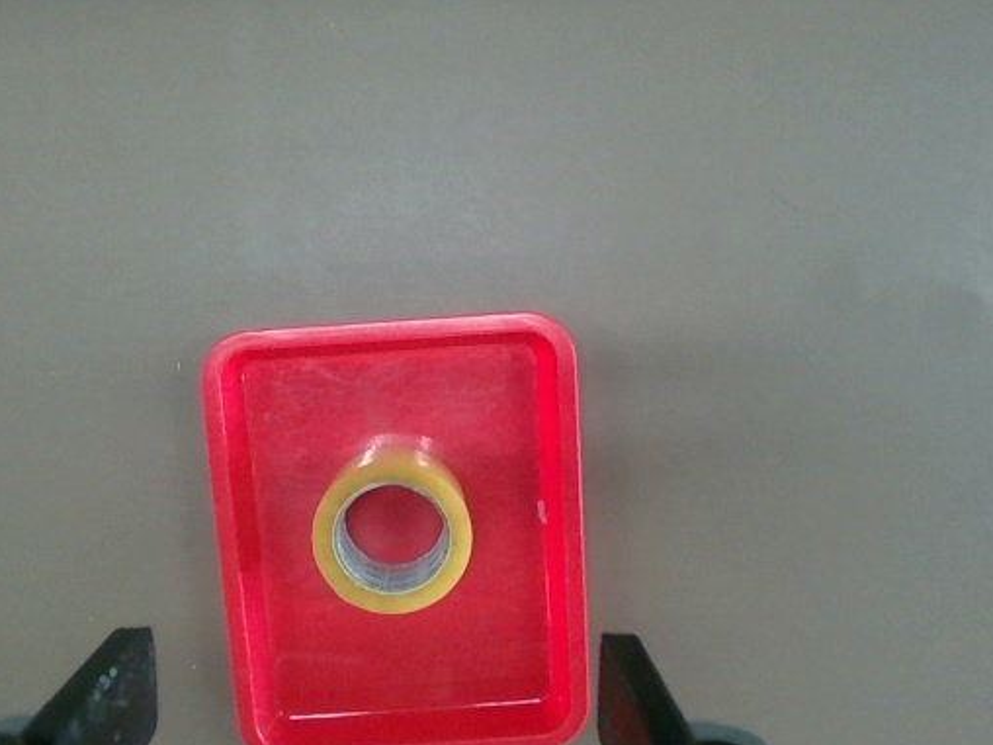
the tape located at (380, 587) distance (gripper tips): 38.7 cm
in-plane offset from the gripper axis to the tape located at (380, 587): left 2.5 cm / down 13.3 cm
